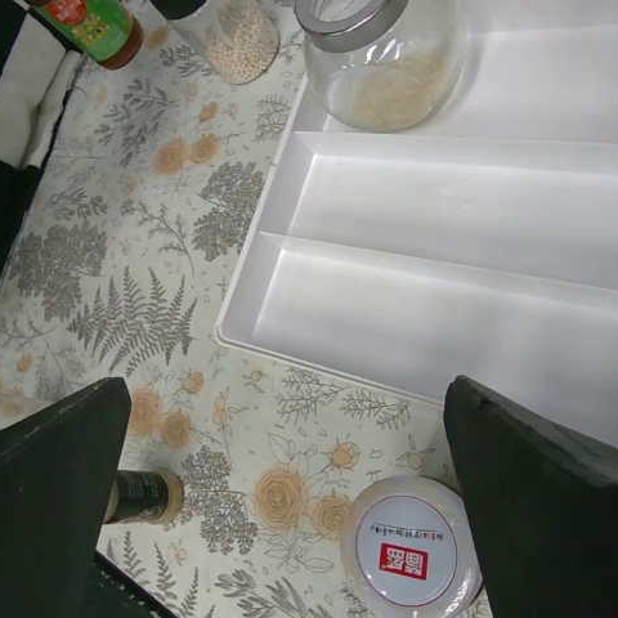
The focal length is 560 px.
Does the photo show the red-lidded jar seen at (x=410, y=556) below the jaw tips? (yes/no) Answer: yes
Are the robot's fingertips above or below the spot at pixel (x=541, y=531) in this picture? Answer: above
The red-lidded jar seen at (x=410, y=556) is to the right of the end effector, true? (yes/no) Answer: yes
